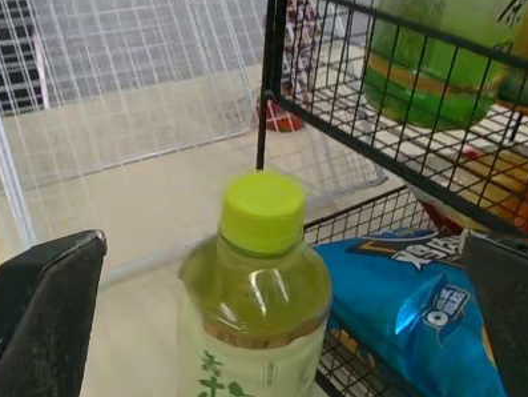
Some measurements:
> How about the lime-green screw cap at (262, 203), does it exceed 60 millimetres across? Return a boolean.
False
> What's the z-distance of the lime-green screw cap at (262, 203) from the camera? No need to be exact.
18 centimetres
